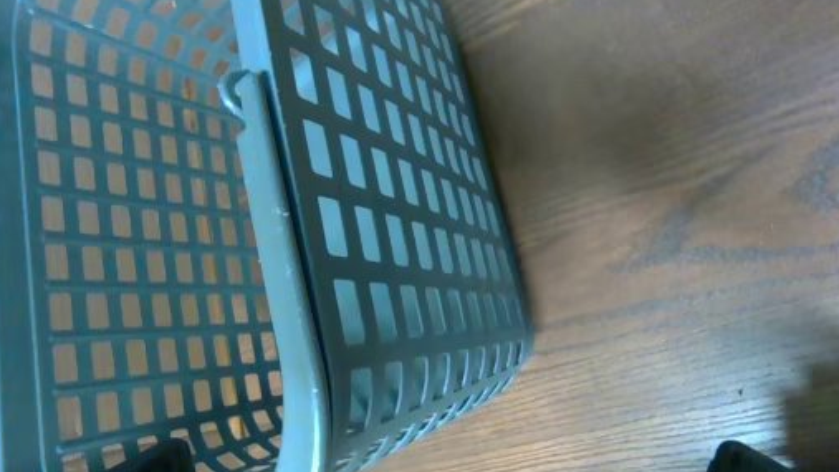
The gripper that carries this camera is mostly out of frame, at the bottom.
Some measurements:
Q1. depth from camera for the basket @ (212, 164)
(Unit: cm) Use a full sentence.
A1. The range from the camera to the basket is 43.6 centimetres.

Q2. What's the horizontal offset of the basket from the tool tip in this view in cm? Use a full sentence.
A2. With respect to the gripper tips, the lateral displacement of the basket is 19.0 centimetres to the left.

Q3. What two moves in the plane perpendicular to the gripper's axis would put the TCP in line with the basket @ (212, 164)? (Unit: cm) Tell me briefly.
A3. Shift 19.0 centimetres to the left and 3.5 centimetres down.

